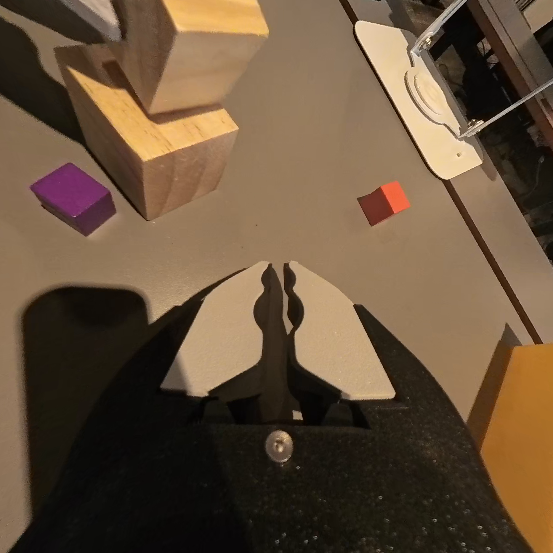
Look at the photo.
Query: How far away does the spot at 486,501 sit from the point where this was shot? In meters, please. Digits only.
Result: 0.044
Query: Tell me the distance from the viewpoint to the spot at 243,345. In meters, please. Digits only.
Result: 0.074
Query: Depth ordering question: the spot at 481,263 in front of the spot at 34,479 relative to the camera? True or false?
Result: false
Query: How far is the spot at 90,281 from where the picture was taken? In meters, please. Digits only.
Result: 0.117
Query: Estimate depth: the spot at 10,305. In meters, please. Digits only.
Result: 0.103
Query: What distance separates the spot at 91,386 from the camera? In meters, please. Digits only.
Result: 0.107
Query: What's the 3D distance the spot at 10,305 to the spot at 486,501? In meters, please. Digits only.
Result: 0.167
